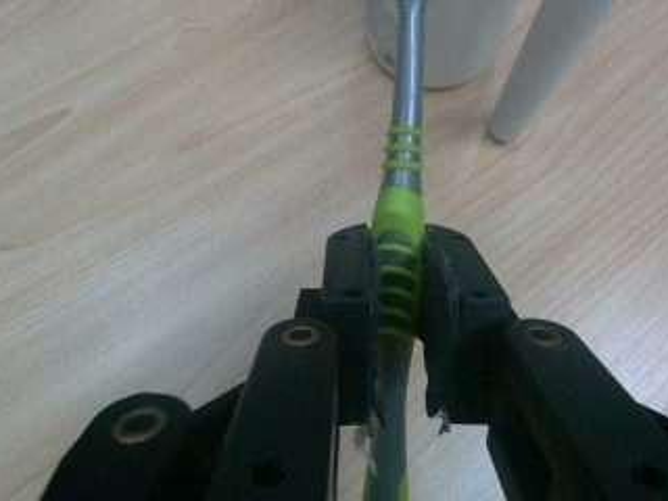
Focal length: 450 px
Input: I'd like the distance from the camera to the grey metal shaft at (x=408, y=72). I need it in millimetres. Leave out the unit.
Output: 111
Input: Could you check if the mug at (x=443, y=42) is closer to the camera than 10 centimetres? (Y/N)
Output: N
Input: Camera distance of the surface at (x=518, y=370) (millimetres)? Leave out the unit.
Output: 67
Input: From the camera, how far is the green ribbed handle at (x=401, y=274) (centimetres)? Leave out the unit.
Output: 9.9
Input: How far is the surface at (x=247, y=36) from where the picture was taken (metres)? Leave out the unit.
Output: 0.245
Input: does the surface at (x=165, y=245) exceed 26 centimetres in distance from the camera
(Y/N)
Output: N
